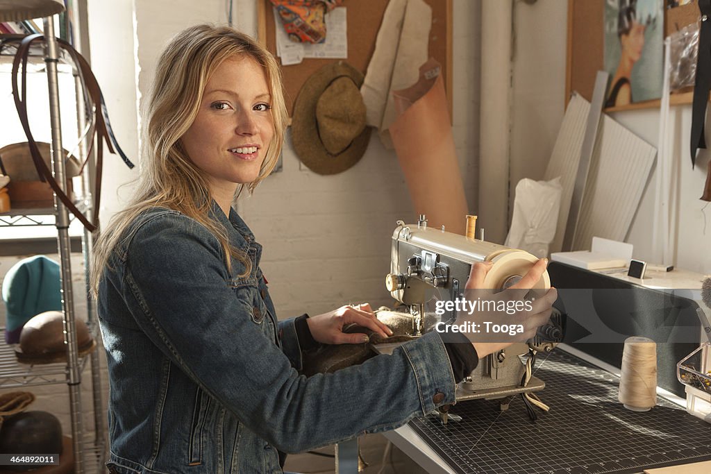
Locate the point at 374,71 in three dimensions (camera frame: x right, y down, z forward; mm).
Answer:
(80, -694, 2719)

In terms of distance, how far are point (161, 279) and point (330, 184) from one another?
1.93 m

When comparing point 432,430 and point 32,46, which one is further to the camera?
point 32,46

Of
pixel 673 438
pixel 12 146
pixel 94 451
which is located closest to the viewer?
pixel 673 438

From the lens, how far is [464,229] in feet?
8.59

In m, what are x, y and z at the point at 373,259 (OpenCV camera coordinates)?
(0.08, 0.10, 2.92)

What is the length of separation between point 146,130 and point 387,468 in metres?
2.04

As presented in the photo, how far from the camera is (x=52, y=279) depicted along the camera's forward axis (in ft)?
7.35

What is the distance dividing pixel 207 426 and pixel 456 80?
2.24 metres

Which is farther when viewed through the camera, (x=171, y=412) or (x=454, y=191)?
(x=454, y=191)

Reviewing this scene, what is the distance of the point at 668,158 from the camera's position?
1.92 metres

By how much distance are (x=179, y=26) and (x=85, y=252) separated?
949 millimetres

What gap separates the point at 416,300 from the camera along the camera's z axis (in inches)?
65.0

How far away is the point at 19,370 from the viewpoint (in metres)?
2.18

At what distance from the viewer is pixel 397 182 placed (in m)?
2.90

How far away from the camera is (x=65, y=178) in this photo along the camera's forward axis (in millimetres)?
2018

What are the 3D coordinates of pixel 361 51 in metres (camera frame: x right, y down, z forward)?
(0.02, -0.78, 2.74)

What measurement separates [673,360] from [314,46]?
1818mm

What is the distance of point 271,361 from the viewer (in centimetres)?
94

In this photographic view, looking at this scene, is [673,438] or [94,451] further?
[94,451]

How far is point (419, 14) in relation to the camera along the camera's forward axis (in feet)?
9.09

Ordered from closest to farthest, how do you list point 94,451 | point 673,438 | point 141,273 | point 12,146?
point 141,273
point 673,438
point 12,146
point 94,451

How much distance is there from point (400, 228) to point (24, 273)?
4.30 feet
